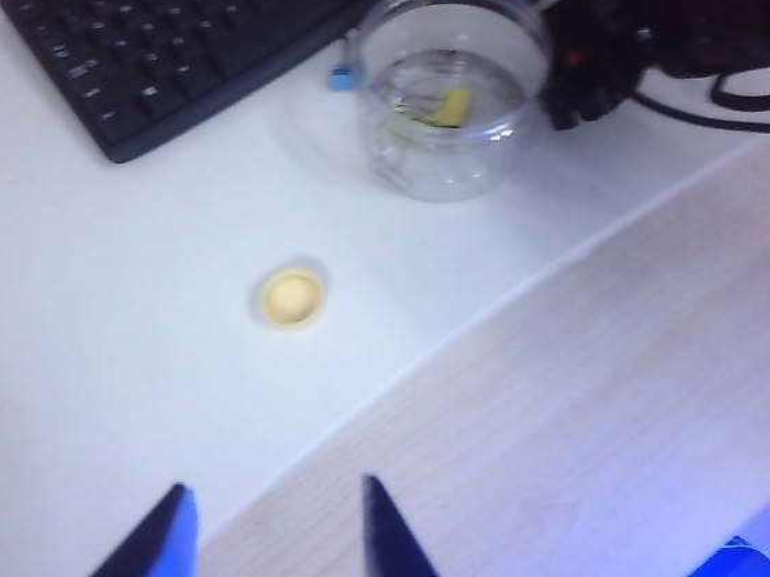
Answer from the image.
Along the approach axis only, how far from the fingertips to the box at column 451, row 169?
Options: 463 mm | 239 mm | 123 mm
239 mm
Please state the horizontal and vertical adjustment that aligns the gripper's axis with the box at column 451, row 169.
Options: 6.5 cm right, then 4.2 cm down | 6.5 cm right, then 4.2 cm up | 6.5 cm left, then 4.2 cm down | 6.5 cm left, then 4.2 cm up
6.5 cm right, then 4.2 cm down
